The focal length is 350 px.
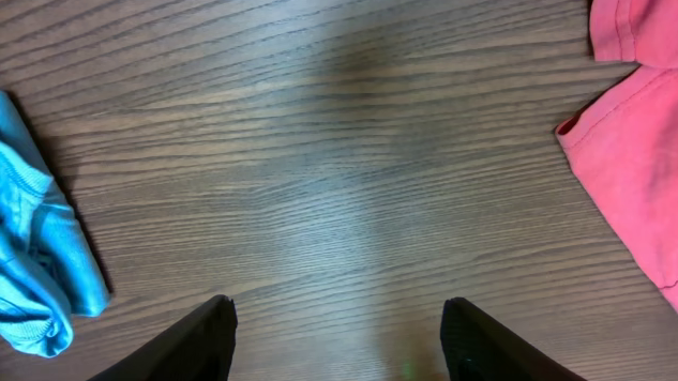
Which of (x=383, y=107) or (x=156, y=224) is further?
(x=156, y=224)

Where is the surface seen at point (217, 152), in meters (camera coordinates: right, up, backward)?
(-0.086, 0.027, -0.246)

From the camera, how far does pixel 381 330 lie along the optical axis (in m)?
0.331

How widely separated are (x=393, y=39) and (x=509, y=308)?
256 mm

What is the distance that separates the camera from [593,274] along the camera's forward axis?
0.294 metres

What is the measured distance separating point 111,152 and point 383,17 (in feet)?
0.684

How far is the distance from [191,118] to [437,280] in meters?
0.234

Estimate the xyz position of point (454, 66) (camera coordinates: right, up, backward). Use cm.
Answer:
(7.2, 7.7, -21.6)

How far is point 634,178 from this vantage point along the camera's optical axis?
0.805ft

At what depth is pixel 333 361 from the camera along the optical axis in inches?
13.92

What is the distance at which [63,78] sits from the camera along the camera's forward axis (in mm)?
223

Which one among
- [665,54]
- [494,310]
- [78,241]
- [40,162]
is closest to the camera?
[665,54]

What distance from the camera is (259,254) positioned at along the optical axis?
28.9 cm

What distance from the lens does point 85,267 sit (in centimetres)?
27.8

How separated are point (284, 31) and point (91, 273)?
24.9cm

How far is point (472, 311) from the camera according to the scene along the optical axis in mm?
80

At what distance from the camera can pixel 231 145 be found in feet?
0.797

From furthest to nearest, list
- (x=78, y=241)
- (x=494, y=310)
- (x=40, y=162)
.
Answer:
(x=494, y=310) → (x=78, y=241) → (x=40, y=162)

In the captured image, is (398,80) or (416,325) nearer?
(398,80)

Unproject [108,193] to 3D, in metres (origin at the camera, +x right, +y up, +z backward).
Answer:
(-0.176, -0.002, -0.263)

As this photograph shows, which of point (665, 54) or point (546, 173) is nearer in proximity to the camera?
point (665, 54)

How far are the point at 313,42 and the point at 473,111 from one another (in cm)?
11.3

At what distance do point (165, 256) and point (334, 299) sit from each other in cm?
15.0
